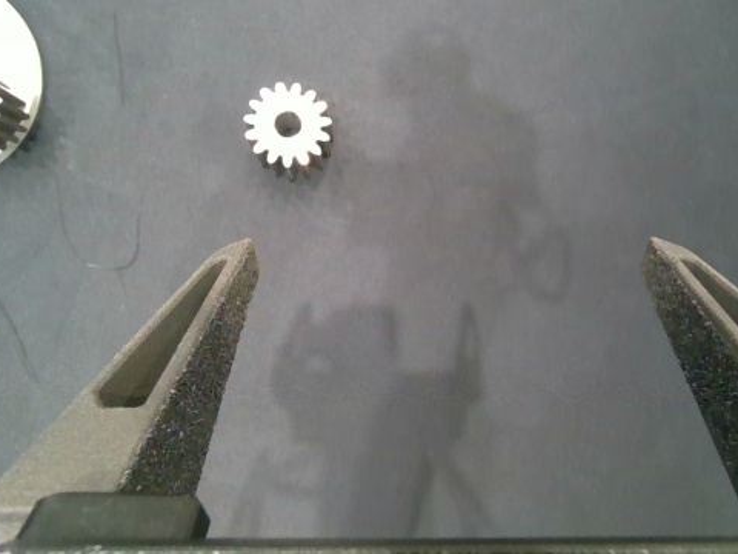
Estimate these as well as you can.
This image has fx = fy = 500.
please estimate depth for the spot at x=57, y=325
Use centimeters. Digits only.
31.5
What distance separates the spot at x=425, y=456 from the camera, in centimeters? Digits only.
32.1
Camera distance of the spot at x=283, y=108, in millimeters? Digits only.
297
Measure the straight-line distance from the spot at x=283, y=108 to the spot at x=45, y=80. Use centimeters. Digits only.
15.3
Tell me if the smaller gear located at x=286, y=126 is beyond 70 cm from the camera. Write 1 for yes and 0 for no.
0
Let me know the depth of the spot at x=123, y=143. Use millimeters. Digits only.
321
